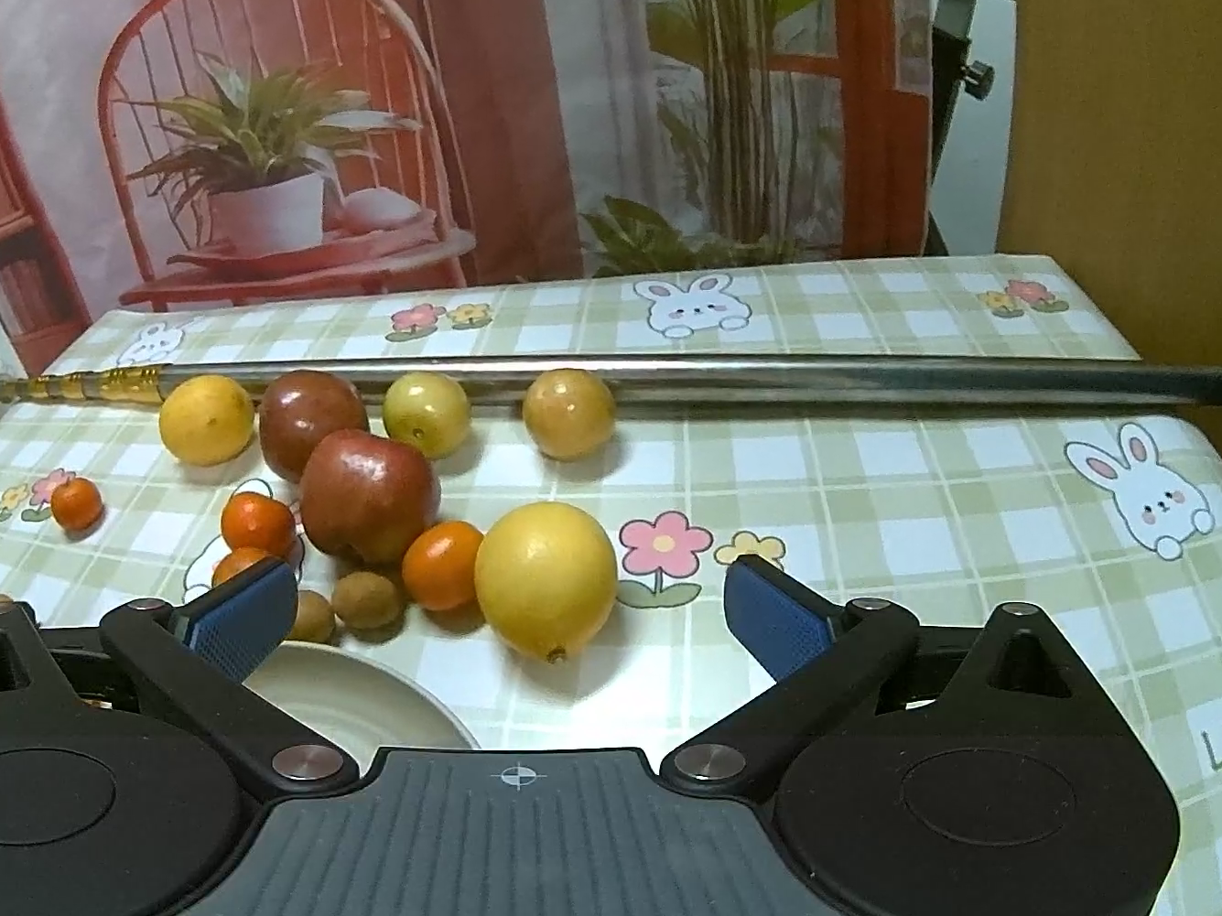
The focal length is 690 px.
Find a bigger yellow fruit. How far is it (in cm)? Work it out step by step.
Pixel: (544, 565)
Edges: (494, 525), (599, 630)
Size in the image = √((599 − 494)² + (630 − 525)²) = 148 px
True size ≈ 5.6 cm
Depth = focal length × true size ÷ size in the image = 690 × 5.6 ÷ 148 = 26.1 cm
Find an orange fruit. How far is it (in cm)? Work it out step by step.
Pixel: (437, 569)
Edges: (434, 611), (445, 522)
Size in the image = √((445 − 434)² + (611 − 522)²) = 90 px
True size ≈ 3.8 cm
Depth = focal length × true size ÷ size in the image = 690 × 3.8 ÷ 90 = 29.1 cm
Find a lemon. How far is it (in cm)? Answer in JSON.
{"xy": [209, 412], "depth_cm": 37.1}
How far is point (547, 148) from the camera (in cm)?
65.1
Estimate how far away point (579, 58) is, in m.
0.590
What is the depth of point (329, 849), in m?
0.046
